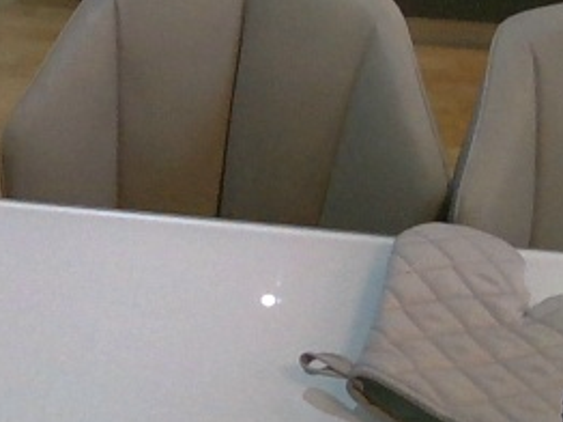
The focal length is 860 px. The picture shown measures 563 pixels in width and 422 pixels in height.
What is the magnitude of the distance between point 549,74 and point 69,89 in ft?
1.553

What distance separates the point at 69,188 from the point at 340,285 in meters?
0.310

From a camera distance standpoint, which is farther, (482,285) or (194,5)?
(194,5)

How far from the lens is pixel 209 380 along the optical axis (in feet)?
1.982

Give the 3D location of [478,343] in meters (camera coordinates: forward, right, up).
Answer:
(0.634, 0.134, -0.092)

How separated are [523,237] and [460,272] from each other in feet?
0.769

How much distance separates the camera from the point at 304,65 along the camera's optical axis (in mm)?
884

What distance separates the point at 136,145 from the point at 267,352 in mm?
342

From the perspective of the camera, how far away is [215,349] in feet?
2.077

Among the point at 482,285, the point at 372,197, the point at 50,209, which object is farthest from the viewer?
the point at 372,197

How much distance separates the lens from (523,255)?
0.804 meters

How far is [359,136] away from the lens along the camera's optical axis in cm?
89.2

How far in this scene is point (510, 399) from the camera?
57.7 cm

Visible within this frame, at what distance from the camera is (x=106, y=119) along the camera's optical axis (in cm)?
87.4

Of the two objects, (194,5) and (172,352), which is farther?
(194,5)

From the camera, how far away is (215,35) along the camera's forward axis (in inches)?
34.63

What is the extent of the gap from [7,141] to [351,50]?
0.357 metres

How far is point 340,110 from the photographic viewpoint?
35.19 inches

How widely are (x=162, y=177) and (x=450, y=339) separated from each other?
1.288 feet

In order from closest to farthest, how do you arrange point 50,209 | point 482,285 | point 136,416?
point 136,416, point 482,285, point 50,209

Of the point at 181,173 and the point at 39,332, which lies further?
the point at 181,173

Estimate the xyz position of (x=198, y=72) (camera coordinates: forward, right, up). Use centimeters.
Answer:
(88.4, -8.6, 14.3)

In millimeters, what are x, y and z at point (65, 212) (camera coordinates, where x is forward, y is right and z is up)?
(791, -204, -1)
